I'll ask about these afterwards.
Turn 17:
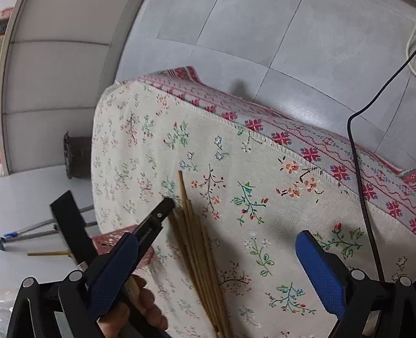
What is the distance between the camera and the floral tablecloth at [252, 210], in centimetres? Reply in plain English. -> 17.7 centimetres, roughly.
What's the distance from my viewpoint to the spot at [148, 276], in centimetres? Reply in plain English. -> Roughly 38.2 centimetres.
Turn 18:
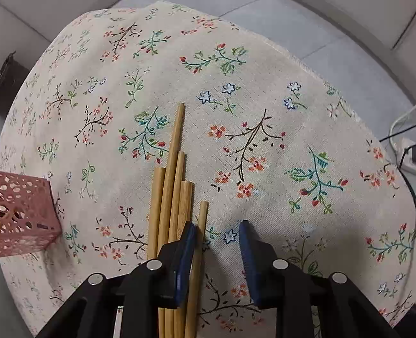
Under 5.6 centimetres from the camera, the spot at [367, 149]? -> Nope
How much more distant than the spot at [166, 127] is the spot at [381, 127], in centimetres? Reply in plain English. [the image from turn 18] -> by 18.5 centimetres
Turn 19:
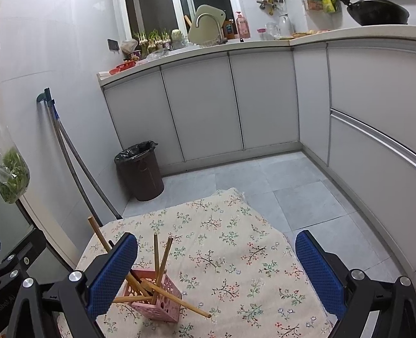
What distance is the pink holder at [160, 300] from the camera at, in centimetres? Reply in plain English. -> Looks like 25.4 centimetres.
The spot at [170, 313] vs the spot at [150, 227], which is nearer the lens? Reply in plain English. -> The spot at [170, 313].
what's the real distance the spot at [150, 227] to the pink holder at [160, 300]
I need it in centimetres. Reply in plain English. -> Estimated: 30.5 centimetres.
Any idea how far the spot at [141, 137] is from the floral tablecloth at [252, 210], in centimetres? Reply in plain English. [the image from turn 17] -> Roughly 22.3 centimetres.
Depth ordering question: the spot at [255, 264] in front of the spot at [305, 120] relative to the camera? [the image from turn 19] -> Yep
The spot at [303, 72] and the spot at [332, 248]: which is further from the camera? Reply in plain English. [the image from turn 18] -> The spot at [303, 72] lies farther out.
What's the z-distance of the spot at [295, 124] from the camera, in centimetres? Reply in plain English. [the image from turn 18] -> The depth is 12.1 centimetres.
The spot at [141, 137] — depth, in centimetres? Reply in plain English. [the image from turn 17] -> Somewhere near 31.2 centimetres.
